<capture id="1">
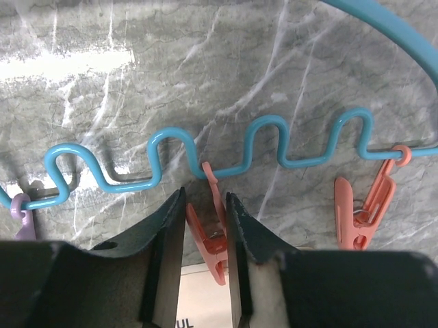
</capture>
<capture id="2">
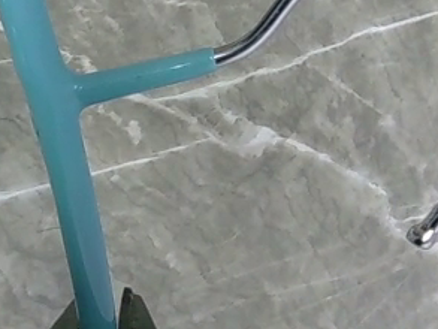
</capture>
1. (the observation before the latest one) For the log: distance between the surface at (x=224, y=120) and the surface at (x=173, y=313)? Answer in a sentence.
The Euclidean distance from the surface at (x=224, y=120) to the surface at (x=173, y=313) measures 0.093 m.
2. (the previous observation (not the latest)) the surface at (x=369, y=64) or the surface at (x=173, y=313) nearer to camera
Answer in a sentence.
Looking at the surface at (x=369, y=64) and the surface at (x=173, y=313), what sits nearer the lens is the surface at (x=173, y=313).
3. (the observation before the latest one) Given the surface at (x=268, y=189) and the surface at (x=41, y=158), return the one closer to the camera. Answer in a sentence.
Between the surface at (x=41, y=158) and the surface at (x=268, y=189), the nearer to the camera turns out to be the surface at (x=41, y=158).
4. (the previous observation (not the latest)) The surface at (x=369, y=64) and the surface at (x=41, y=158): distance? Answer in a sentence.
Between the surface at (x=369, y=64) and the surface at (x=41, y=158), the distance is 0.180 m.
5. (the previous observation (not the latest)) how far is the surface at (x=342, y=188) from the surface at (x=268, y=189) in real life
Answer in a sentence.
Between the surface at (x=268, y=189) and the surface at (x=342, y=188), the distance is 0.044 m.
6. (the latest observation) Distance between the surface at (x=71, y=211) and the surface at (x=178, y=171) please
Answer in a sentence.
Between the surface at (x=71, y=211) and the surface at (x=178, y=171), the distance is 0.139 m.
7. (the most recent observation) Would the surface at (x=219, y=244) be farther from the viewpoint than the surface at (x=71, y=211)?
yes
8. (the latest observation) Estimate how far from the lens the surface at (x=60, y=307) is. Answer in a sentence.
The surface at (x=60, y=307) is at a depth of 0.226 m.
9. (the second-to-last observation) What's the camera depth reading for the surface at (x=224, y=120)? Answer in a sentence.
The surface at (x=224, y=120) lies at roughly 0.143 m from the camera.
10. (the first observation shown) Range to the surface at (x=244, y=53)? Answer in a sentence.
Relative to the camera, the surface at (x=244, y=53) sits at a depth of 0.132 m.
